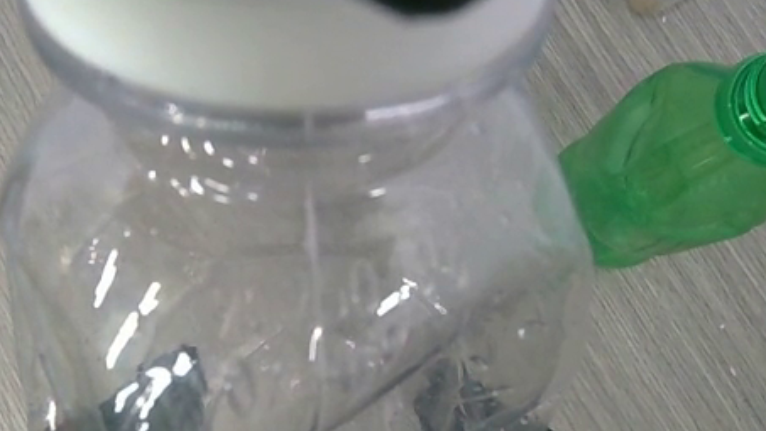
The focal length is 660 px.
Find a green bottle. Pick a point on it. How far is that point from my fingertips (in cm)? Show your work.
Where the fingertips would meet: at (308, 365), depth ≈ 14.9 cm
Green bottle: at (692, 163), depth ≈ 19.2 cm
Forward = object depth - fingertip depth = 19.2 - 14.9 = 4.3 cm
Right of the fingertips ≈ 11.2 cm
Down from the fingertips ≈ -5.4 cm
Distance = √(forward² + right² + down²) = √(4.3² + 11.2² + (-5.4)²) = 13.2 cm
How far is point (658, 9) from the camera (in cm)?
32.4
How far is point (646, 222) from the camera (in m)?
0.220
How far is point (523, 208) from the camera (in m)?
0.329
